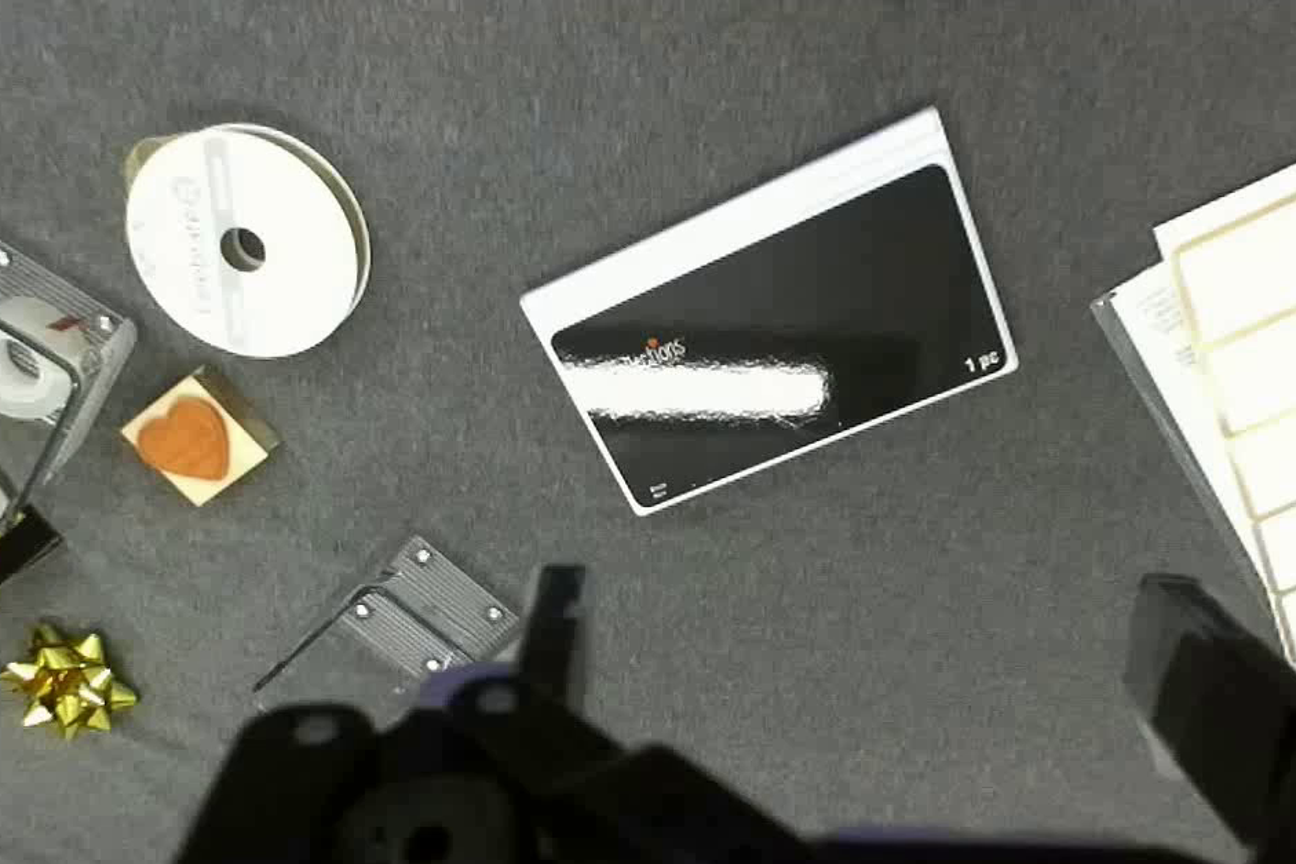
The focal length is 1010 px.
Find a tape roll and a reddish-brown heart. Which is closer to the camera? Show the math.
Tape roll: at (247, 222), depth ≈ 43.6 cm
Reddish-brown heart: at (185, 445), depth ≈ 48.7 cm
Compare the depths: 43.6 < 48.7
Closer: tape roll
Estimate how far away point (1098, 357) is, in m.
0.482
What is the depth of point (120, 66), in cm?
42.7
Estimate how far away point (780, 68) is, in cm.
42.2
